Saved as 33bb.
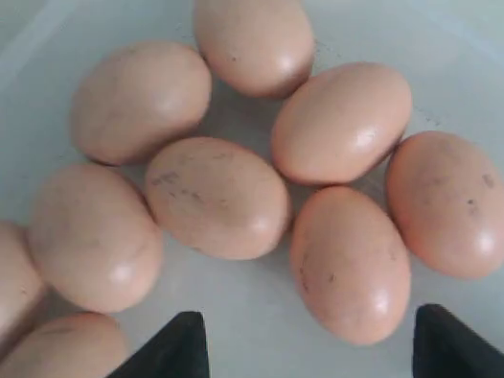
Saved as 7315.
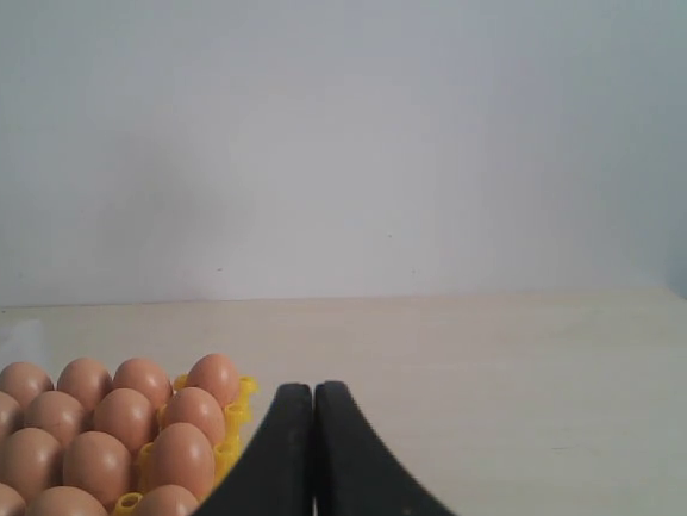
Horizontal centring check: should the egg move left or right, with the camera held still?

right

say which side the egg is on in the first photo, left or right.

right

